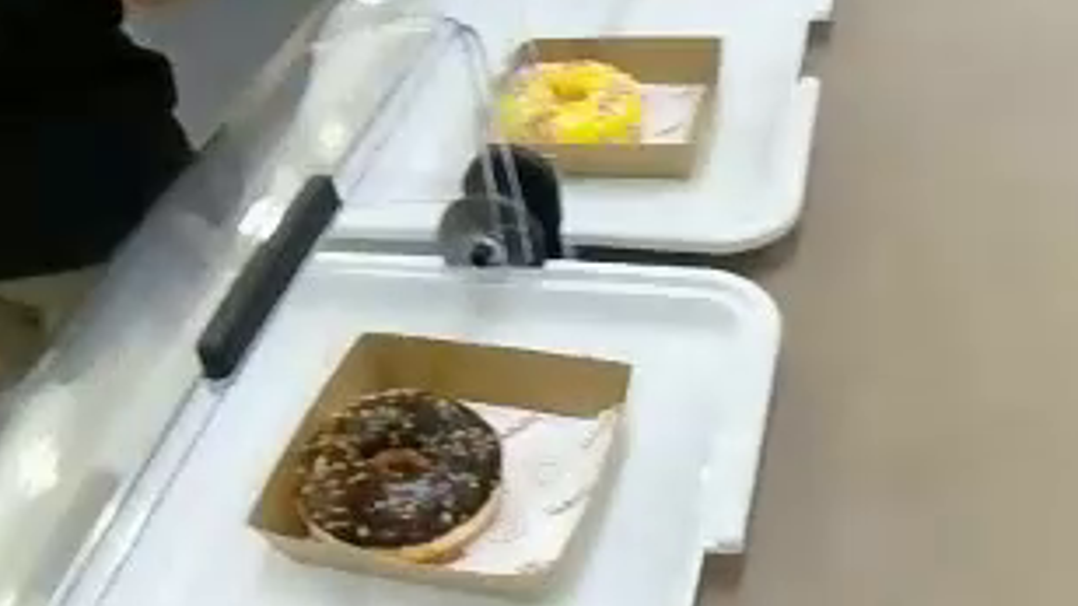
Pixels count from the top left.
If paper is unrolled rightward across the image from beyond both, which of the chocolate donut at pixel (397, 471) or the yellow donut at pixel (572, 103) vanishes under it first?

The chocolate donut.

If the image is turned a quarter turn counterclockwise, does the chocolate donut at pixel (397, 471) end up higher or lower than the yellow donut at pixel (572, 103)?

Lower.

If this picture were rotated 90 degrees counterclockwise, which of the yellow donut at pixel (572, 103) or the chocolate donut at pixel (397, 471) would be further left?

The yellow donut.

